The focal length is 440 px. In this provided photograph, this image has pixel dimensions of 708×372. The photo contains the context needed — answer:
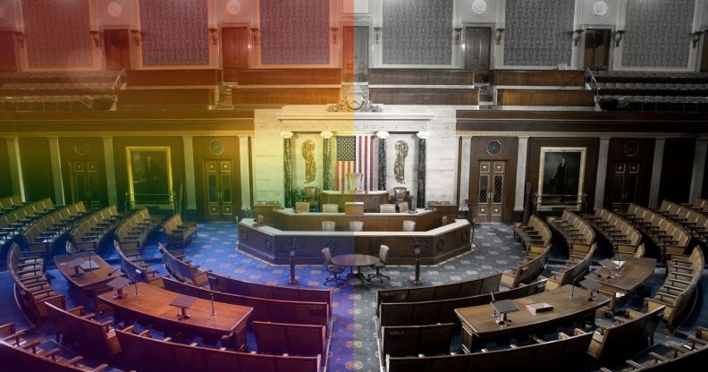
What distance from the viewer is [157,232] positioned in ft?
44.8

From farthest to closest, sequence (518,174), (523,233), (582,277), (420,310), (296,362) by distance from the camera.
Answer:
(518,174) > (523,233) > (582,277) > (420,310) > (296,362)

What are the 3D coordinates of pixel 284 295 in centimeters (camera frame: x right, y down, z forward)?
(-116, 184, 746)

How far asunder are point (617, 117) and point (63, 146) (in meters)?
18.8

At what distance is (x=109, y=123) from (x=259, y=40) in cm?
607

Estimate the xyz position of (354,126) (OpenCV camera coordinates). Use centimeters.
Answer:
(2, -201, 1505)

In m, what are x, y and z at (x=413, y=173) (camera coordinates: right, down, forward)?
(2.06, -0.42, 15.38)

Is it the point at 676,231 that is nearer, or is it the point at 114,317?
the point at 114,317

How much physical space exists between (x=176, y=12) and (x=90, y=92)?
4.31 metres

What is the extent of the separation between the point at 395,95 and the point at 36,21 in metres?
14.2

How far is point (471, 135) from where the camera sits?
15.1 metres

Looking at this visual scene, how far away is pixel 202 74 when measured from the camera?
16.6m

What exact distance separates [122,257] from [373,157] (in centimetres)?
858

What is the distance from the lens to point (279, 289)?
24.5ft

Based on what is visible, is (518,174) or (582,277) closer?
(582,277)

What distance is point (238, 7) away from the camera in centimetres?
1672

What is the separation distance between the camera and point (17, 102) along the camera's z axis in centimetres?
1538

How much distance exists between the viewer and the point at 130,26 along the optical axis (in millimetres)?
16859

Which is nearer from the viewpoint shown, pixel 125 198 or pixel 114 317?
pixel 114 317

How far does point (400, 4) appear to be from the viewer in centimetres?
1684

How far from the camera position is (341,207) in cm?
1403

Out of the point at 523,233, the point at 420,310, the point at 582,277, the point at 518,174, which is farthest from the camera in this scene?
the point at 518,174

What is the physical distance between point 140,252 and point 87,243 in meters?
1.20
